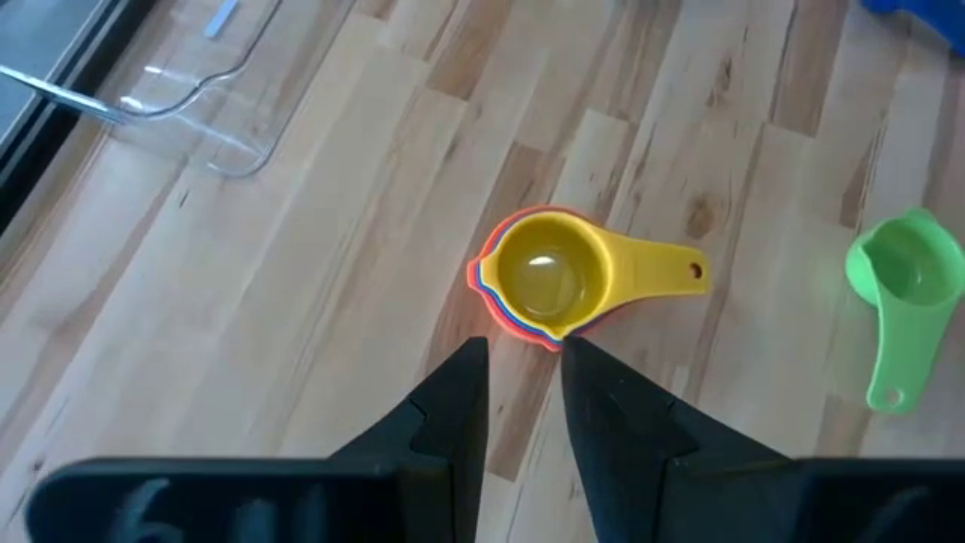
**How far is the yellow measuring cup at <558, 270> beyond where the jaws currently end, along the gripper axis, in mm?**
I'd say 201 mm.

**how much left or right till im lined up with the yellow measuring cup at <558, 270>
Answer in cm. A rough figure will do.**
4 cm to the right, more or less.

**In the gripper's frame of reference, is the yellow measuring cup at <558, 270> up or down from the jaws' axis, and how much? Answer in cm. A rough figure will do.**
It's 5 cm down.

